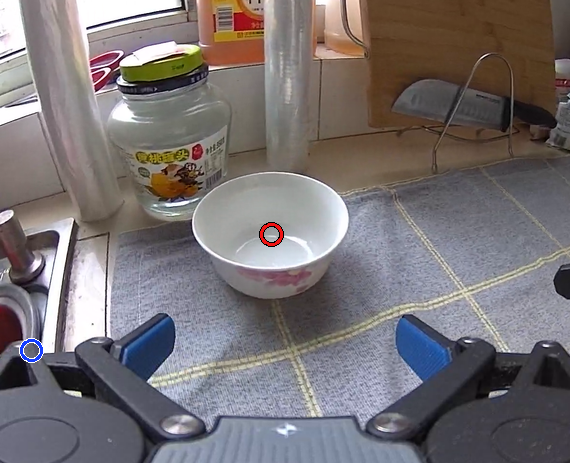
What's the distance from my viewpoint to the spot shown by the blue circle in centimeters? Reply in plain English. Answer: I'd say 7.5 cm.
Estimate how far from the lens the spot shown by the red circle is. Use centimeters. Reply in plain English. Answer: 29.5 cm.
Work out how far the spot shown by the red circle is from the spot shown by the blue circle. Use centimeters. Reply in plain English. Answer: Just about 23.0 cm.
